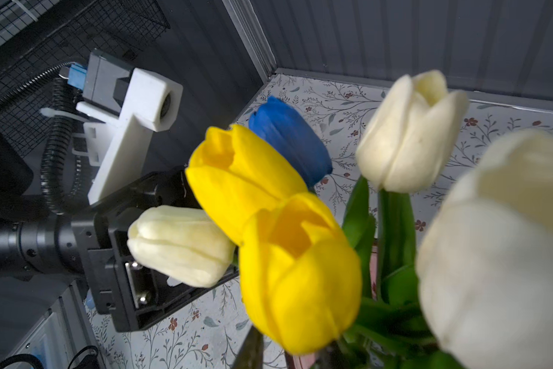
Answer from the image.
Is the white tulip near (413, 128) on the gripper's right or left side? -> right
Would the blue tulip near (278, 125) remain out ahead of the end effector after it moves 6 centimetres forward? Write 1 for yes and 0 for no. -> 0
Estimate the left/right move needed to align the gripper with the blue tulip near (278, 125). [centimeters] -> left by 0.6 centimetres
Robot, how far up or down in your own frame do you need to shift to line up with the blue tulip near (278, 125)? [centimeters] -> up by 6.4 centimetres
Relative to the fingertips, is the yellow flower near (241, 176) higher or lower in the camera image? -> higher
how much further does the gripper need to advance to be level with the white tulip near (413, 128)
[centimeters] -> 2.6 centimetres
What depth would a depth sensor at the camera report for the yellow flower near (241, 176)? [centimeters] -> 8.2 centimetres
